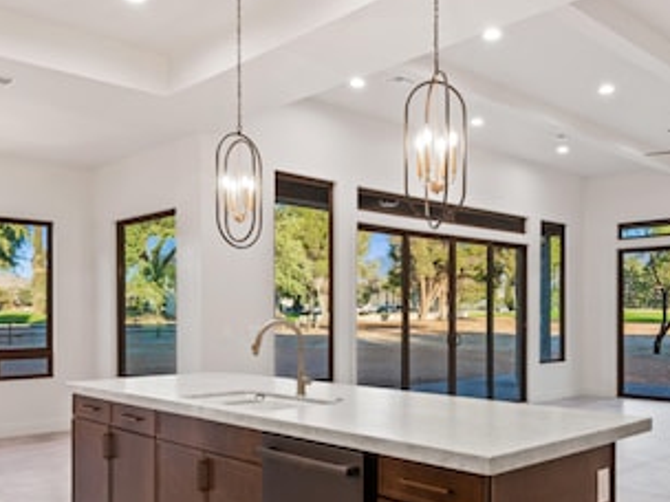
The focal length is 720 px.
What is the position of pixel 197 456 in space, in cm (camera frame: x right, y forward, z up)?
(-62, 321, -93)

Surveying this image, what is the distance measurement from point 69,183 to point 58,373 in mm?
2093

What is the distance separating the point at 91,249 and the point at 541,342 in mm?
6153

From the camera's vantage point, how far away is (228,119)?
636 cm

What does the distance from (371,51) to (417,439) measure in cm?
310

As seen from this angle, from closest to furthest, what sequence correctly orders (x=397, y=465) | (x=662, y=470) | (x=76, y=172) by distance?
(x=397, y=465), (x=662, y=470), (x=76, y=172)

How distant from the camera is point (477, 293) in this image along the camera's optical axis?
9.26 metres

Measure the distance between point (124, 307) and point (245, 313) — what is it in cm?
184

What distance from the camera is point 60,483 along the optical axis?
5.46 meters

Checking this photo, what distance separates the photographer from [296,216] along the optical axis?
7.30 m

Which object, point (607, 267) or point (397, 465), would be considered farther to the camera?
point (607, 267)

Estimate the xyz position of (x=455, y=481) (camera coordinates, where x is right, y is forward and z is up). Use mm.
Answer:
(361, 2096, -693)

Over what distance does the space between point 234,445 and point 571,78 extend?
4979mm

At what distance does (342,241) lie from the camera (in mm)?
7530

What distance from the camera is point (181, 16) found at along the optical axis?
4988 mm

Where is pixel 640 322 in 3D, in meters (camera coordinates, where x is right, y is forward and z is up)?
(4.50, 10.40, -1.07)

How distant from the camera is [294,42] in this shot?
4.63 m

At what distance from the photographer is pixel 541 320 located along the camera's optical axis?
33.4ft

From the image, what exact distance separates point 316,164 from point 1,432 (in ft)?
14.1

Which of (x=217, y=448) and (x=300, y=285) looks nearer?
(x=217, y=448)

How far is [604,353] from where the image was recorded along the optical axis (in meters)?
10.6

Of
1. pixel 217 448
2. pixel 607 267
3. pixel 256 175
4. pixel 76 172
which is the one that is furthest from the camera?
pixel 607 267

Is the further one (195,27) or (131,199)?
(131,199)
